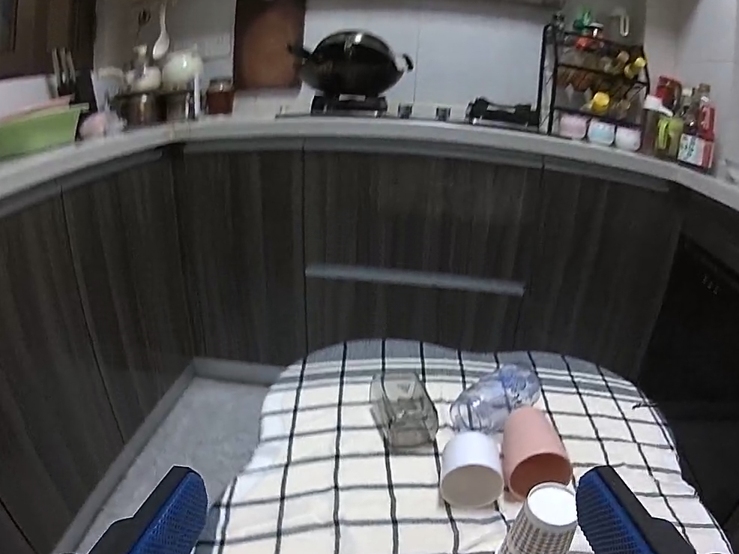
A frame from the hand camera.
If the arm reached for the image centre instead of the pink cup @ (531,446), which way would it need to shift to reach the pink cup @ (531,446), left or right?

Right

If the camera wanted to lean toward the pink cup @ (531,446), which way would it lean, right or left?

Right

